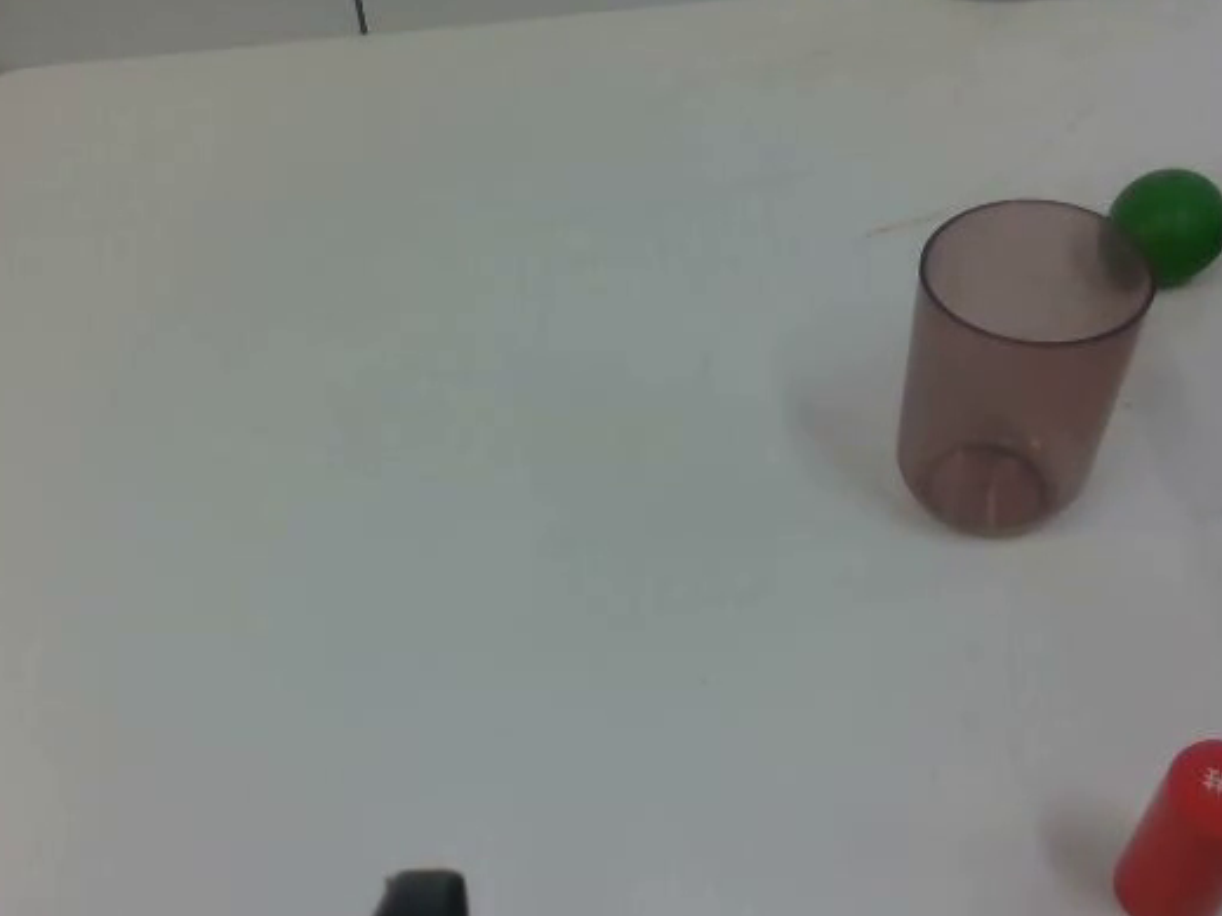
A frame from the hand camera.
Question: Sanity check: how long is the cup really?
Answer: 11.1 centimetres

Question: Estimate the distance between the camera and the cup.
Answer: 43.5 centimetres

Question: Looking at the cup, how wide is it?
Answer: 6.5 centimetres

